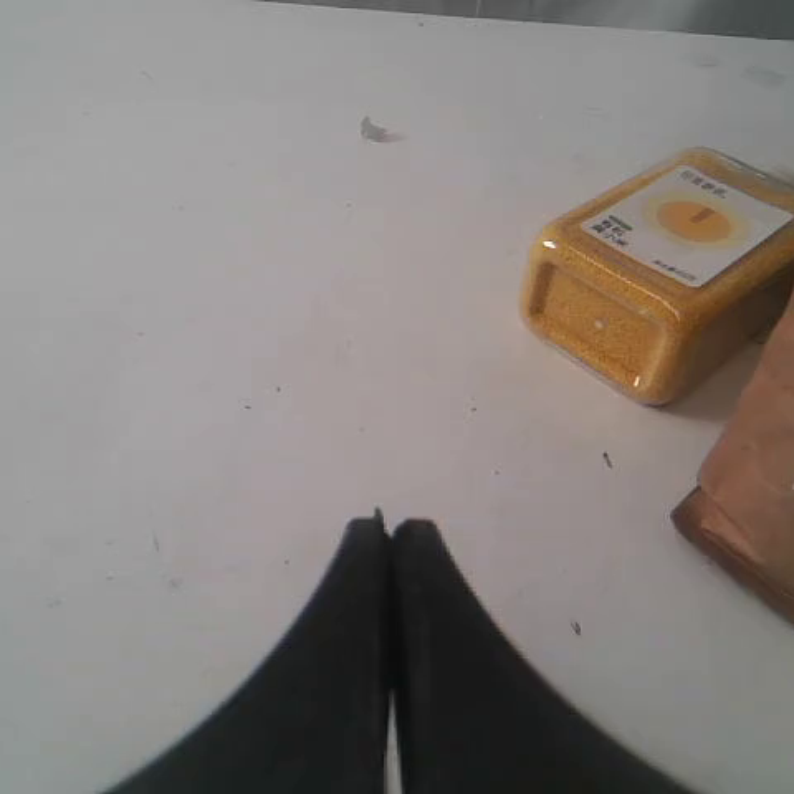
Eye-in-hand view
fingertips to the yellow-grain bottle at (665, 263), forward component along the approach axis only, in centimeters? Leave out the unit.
22.5
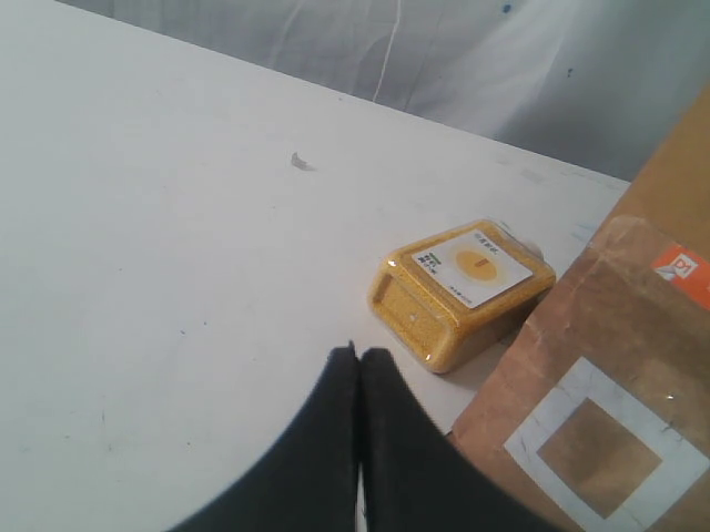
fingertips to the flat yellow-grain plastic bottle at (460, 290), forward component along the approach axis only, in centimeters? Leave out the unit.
23.6
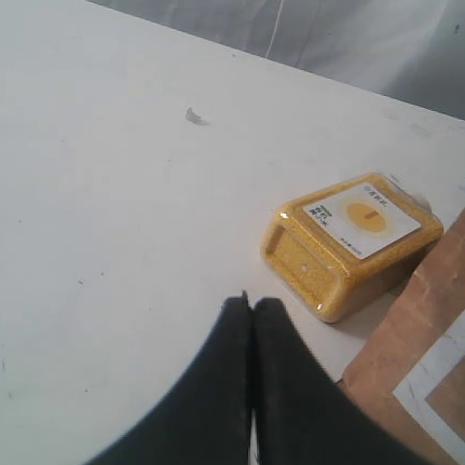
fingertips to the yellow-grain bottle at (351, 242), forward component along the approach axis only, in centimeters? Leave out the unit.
23.6
